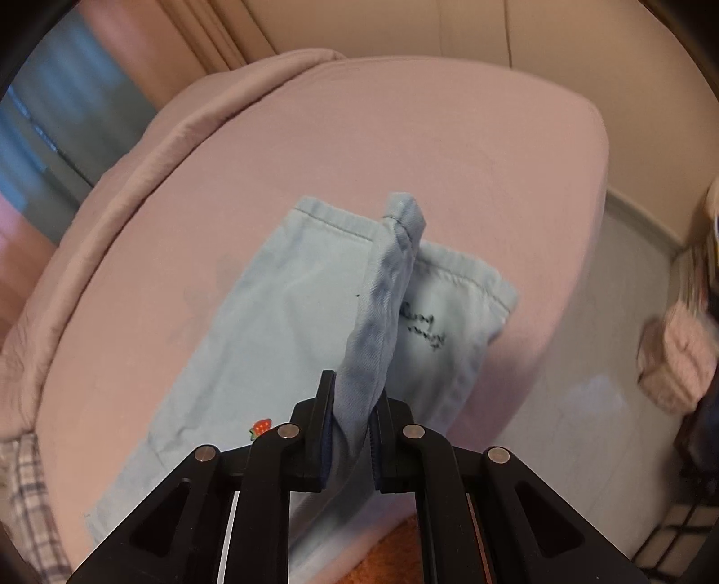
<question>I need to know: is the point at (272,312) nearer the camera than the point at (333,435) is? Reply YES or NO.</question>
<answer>NO</answer>
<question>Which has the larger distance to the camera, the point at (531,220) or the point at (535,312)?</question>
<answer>the point at (531,220)</answer>
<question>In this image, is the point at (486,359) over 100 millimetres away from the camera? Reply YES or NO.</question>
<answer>YES</answer>
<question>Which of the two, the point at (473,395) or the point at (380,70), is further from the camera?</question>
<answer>the point at (380,70)</answer>
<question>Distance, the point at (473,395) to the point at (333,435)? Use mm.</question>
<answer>80 millimetres</answer>
